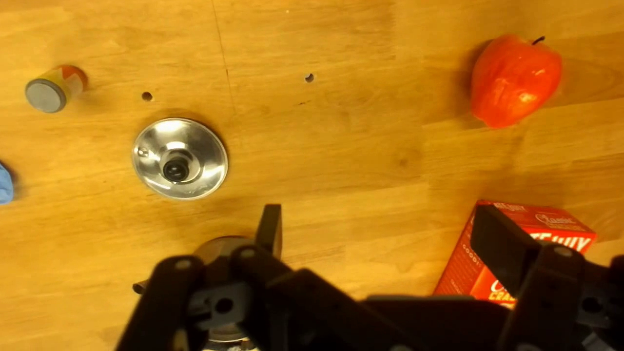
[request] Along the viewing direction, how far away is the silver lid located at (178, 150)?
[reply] 0.362 m
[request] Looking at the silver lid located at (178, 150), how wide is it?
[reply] 0.095 m
